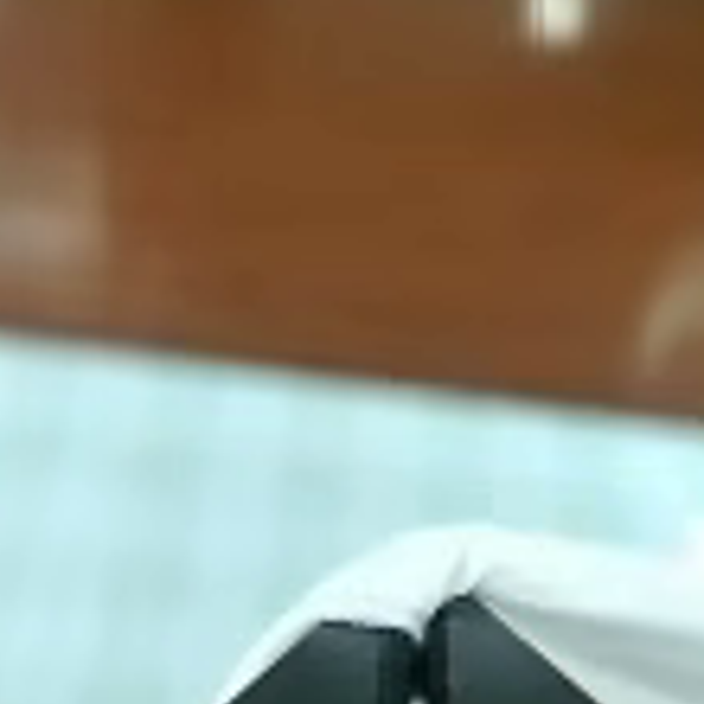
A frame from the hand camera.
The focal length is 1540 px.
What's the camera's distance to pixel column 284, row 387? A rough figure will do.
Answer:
0.87 m.
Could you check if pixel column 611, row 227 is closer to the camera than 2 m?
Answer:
Yes.
